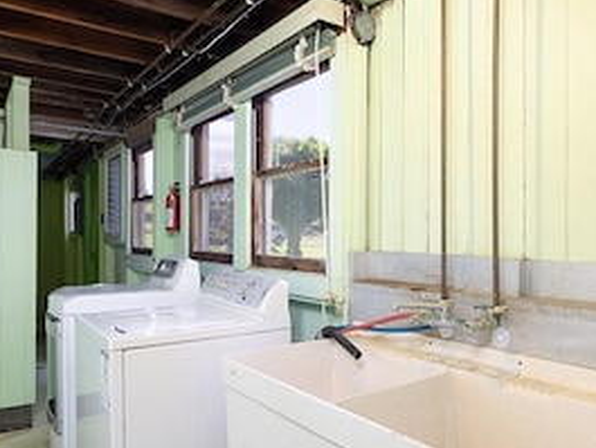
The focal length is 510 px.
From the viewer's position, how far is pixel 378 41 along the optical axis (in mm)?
2148

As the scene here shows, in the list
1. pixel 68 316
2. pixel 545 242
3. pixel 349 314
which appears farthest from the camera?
pixel 68 316

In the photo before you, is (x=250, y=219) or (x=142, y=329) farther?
(x=250, y=219)

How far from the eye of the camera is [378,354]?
177 cm

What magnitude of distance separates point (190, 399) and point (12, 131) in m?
3.25

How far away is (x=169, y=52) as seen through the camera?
3405 mm

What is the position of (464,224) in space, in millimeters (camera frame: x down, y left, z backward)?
(4, -604, -1725)

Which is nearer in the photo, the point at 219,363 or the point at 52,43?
the point at 219,363

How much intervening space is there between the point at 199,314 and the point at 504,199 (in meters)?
1.52

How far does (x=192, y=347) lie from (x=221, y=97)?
1.79 meters

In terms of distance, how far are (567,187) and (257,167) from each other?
6.27 ft

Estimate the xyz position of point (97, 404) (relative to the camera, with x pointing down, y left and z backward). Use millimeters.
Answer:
(685, 724, -2018)

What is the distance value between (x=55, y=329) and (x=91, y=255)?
461cm

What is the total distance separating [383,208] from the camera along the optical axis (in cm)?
211

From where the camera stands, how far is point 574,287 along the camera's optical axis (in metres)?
1.34

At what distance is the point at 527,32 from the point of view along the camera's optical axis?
1.50 metres

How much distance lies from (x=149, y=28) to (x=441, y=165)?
2.28 m

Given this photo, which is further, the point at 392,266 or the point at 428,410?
the point at 392,266

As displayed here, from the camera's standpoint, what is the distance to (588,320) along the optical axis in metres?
1.27

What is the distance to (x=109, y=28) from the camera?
3.16 metres

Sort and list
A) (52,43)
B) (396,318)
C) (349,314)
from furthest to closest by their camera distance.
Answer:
(52,43) > (349,314) > (396,318)

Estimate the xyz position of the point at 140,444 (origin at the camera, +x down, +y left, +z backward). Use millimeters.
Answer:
(782, 528, -1855)

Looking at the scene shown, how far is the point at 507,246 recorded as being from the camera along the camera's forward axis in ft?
5.11
